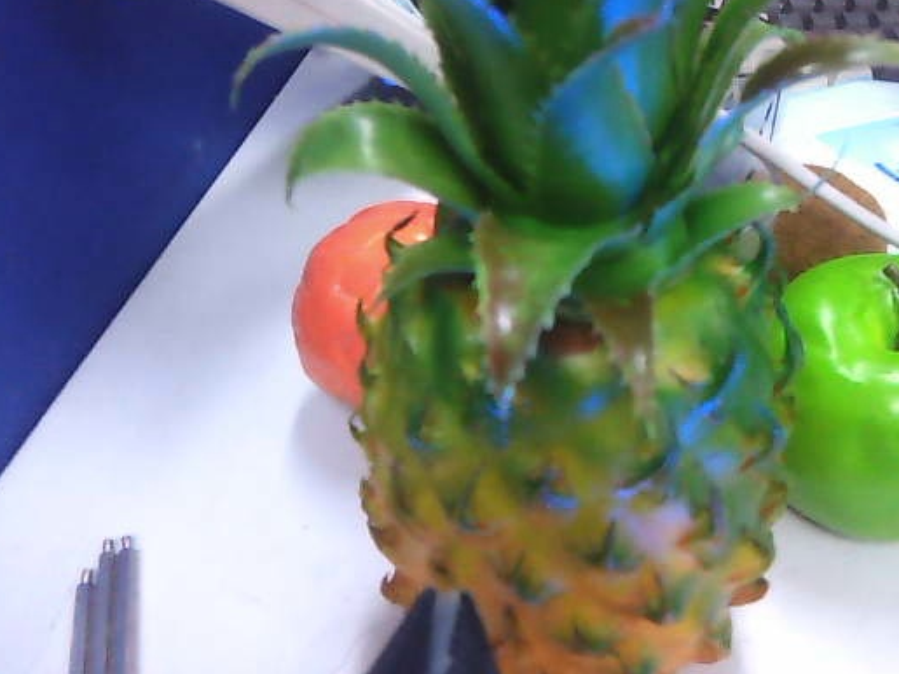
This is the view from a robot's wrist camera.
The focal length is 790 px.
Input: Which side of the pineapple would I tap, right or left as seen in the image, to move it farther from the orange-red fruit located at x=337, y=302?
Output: left
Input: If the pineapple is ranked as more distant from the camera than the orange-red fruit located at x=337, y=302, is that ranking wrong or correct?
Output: wrong
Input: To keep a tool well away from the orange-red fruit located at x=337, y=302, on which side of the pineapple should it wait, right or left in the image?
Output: right
